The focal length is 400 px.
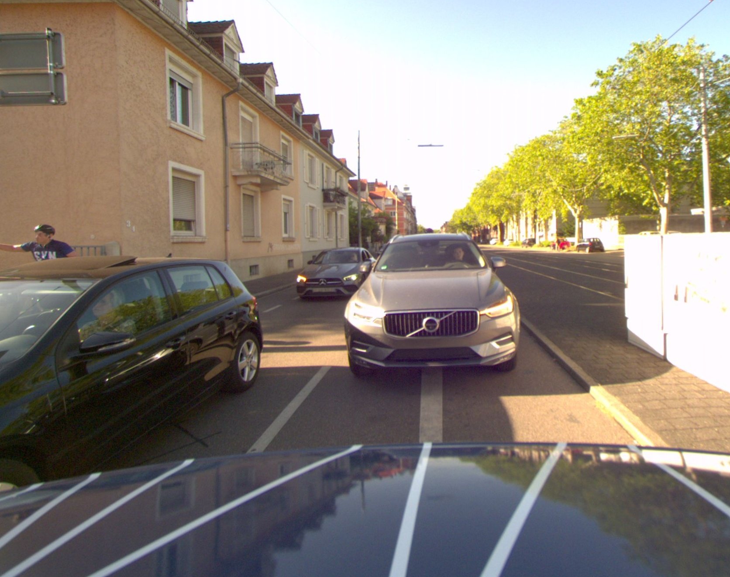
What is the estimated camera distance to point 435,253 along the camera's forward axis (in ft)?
18.5

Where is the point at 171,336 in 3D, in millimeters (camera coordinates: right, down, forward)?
(-1506, 367, 3558)

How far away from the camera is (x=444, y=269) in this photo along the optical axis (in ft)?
23.4

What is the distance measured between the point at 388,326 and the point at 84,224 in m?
9.45

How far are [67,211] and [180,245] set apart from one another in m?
2.62

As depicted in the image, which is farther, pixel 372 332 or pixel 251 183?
pixel 251 183

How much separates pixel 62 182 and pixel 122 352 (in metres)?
8.99

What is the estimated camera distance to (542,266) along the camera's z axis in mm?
19442

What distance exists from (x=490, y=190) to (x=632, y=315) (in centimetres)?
7234

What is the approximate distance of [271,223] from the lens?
1870 cm

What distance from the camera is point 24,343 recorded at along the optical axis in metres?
3.84

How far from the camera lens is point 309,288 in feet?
36.4

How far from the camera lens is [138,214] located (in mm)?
10783

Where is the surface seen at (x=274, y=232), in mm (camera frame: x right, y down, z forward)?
(-3987, -2634, 19099)

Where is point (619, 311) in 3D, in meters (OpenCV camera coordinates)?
(5.17, 0.49, 7.43)

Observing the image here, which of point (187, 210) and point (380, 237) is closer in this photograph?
point (187, 210)

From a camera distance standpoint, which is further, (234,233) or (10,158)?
(234,233)

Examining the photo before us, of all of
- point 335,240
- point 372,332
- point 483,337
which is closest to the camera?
point 483,337

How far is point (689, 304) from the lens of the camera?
3447 mm

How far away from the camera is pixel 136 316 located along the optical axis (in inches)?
134

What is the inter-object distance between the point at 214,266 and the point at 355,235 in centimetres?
2523

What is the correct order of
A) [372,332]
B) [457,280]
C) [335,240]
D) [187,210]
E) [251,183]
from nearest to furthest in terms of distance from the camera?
[372,332], [457,280], [187,210], [251,183], [335,240]

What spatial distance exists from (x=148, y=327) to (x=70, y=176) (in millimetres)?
8940
